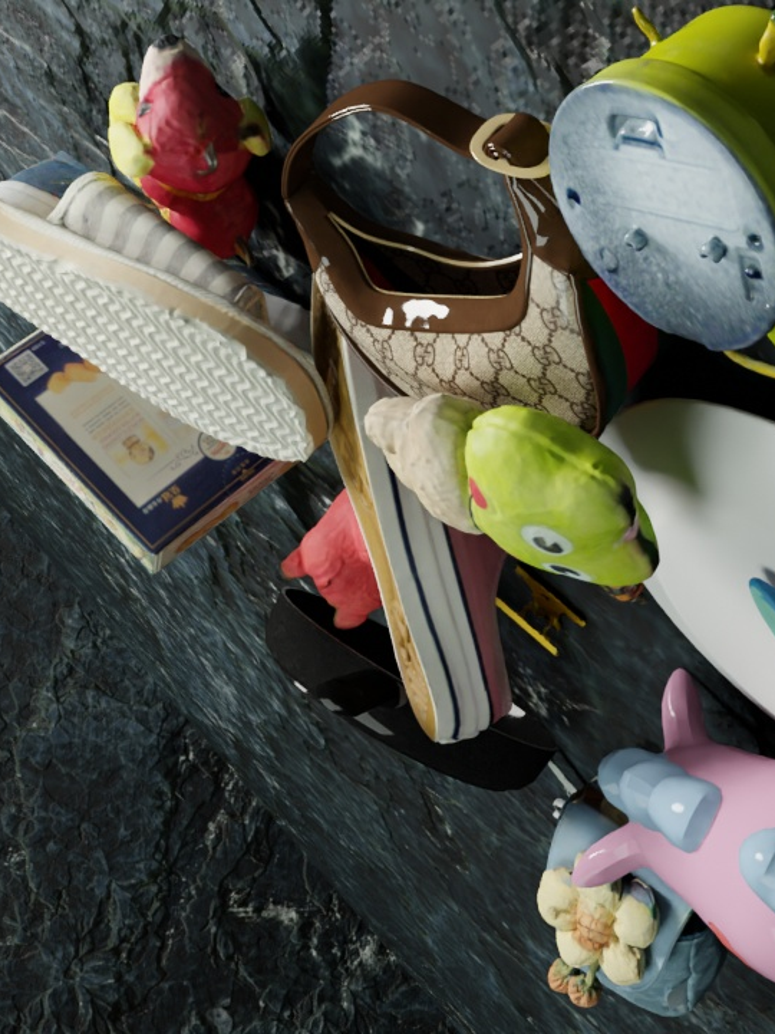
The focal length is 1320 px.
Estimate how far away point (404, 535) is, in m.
0.57
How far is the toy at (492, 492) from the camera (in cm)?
47.2
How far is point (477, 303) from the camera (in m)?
0.44
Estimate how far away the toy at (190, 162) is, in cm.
62.2
